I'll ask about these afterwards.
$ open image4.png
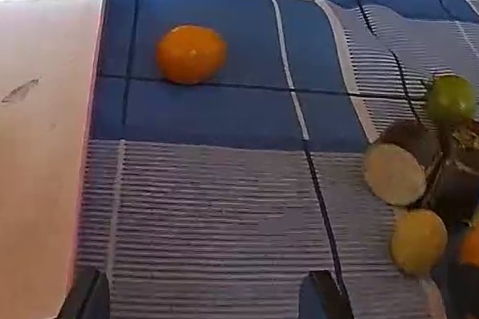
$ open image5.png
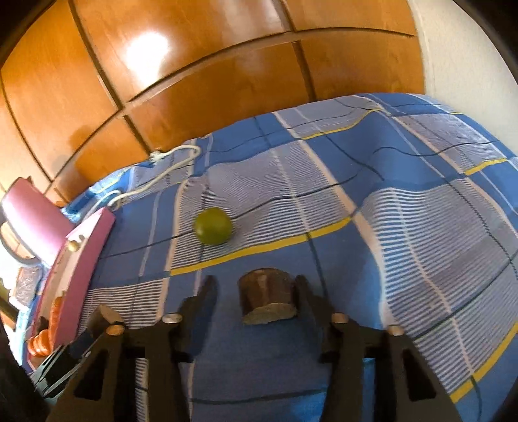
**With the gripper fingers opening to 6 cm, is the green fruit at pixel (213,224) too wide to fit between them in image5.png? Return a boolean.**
False

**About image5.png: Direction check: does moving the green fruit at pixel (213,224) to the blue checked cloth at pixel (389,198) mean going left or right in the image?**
Right.

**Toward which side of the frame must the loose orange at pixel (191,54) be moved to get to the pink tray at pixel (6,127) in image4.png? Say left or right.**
Left.

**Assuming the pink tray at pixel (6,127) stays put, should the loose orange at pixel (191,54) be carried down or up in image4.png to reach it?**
Down.

